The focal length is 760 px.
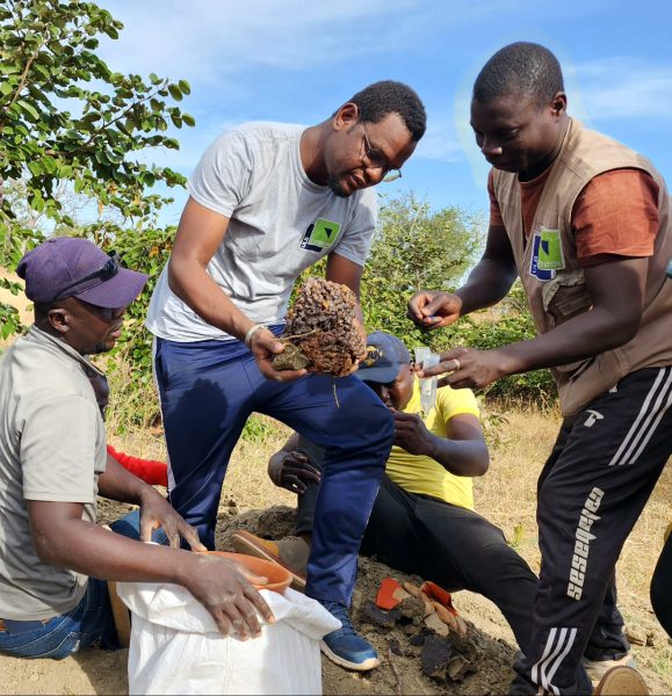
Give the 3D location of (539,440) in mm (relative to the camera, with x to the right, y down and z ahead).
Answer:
(2431, 1104, 9070)

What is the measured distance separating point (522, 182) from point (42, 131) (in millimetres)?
3124

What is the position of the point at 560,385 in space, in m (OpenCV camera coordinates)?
(0.85, 0.14, 2.87)

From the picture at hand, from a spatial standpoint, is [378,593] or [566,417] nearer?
[566,417]

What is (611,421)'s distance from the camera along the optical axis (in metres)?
2.51

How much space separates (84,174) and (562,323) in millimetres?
3300

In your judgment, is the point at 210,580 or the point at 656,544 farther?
the point at 656,544

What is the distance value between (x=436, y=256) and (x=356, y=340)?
9.73 meters

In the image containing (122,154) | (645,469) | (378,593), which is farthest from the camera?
(122,154)

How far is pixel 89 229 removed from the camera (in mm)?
6137

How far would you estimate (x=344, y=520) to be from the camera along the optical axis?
3031 millimetres

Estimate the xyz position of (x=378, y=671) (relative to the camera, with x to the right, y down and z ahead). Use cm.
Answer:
(17, 125, 293)

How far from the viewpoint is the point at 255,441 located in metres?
6.70

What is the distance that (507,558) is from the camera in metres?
3.15

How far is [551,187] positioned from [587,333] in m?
0.54

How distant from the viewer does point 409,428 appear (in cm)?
336

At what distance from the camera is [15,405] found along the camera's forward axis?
2.31m

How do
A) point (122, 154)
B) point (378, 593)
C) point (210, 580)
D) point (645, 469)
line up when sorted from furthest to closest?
point (122, 154)
point (378, 593)
point (645, 469)
point (210, 580)

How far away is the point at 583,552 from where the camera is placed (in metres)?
2.47

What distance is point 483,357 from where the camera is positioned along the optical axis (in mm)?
2574

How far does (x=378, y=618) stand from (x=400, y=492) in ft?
2.09

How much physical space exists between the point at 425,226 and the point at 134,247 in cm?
1089

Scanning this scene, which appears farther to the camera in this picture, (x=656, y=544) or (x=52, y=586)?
(x=656, y=544)
